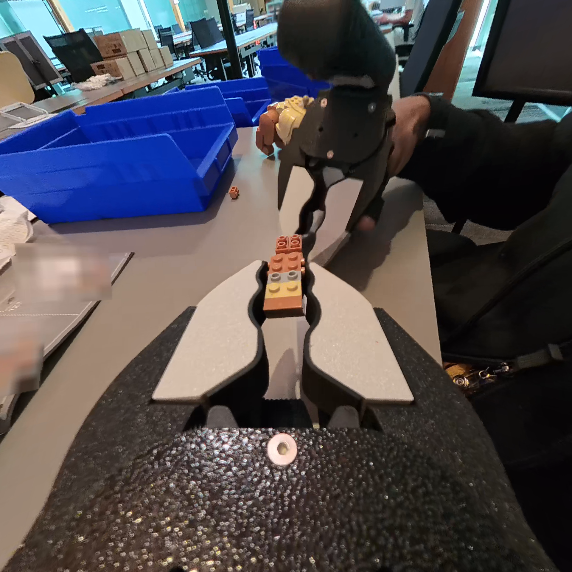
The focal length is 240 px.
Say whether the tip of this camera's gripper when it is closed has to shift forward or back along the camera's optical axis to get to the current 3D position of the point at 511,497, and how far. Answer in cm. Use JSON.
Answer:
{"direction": "back", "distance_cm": 9.6}

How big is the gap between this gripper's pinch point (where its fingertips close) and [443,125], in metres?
0.233

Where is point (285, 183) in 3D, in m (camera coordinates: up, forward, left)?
(0.095, 0.223, 0.000)

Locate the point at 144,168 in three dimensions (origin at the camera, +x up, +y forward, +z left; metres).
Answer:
(0.141, 0.287, 0.169)

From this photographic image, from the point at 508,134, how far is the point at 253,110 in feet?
2.200

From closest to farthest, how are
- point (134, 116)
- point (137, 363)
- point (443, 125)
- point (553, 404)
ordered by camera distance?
point (137, 363), point (553, 404), point (443, 125), point (134, 116)

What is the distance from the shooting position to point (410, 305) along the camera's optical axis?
20.1cm

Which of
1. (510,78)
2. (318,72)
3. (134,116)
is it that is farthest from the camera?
(510,78)

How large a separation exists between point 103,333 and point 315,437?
246 millimetres

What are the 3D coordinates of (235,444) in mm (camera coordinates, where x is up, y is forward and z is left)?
(-33, 49, 10)

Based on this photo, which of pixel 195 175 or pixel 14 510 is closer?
pixel 14 510

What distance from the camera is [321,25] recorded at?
0.376 feet

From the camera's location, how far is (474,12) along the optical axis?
109.7 centimetres

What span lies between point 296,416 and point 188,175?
0.287 m

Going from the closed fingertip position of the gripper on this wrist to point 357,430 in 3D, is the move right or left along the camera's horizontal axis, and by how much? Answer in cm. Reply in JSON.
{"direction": "right", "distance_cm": 1.6}

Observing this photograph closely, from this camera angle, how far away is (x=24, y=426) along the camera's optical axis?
176mm

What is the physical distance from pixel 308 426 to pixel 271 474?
0.399 feet

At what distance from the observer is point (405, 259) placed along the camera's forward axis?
23.4 cm

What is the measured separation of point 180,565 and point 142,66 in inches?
128.52

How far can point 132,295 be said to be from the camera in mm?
250

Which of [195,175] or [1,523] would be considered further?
[195,175]

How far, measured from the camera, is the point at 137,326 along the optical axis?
22.3 centimetres

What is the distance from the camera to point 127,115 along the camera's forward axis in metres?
0.424

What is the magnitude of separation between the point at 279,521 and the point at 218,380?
0.112 feet

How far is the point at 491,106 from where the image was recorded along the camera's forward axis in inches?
93.94

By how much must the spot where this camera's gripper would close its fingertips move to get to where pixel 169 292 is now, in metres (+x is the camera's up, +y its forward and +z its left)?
(-0.018, 0.104, 0.119)

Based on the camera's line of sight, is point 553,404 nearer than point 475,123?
Yes
